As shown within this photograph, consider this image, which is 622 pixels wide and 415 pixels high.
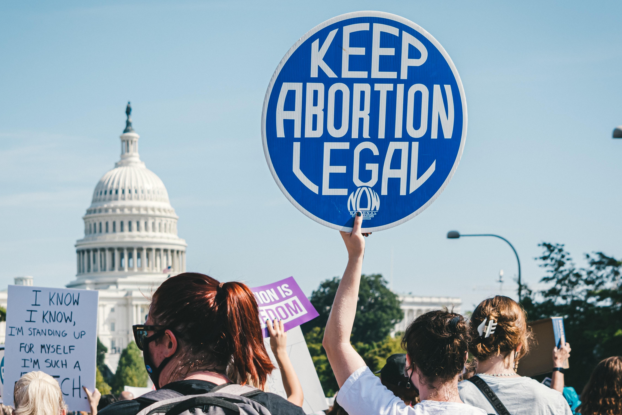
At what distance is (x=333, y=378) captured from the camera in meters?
63.6

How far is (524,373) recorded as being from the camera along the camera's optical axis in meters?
5.43

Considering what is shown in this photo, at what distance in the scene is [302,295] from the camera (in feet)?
21.1

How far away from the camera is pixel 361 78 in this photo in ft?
10.4

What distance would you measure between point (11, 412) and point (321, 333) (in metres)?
59.9

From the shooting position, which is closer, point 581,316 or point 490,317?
point 490,317

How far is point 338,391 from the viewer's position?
302 cm

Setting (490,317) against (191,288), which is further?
(490,317)

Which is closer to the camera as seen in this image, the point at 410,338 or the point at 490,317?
the point at 410,338

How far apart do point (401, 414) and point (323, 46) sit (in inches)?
52.2

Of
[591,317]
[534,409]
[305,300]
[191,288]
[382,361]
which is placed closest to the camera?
[191,288]

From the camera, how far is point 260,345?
2.81 m

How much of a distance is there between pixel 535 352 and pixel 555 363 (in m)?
0.32

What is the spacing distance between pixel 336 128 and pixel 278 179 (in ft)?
0.90

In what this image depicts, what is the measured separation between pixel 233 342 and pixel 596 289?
2636 cm

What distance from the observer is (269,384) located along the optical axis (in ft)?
22.2

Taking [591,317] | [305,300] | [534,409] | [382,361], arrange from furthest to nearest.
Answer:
[382,361]
[591,317]
[305,300]
[534,409]

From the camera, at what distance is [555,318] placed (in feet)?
17.9

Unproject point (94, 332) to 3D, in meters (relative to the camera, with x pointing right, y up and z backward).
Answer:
(-1.82, -1.05, -7.31)

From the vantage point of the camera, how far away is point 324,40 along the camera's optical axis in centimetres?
318

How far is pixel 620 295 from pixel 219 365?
25.3 meters

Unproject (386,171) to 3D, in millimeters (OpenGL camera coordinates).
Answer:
(267, 127, -3127)

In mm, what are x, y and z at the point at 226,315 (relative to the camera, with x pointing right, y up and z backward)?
(-261, -335, -2713)
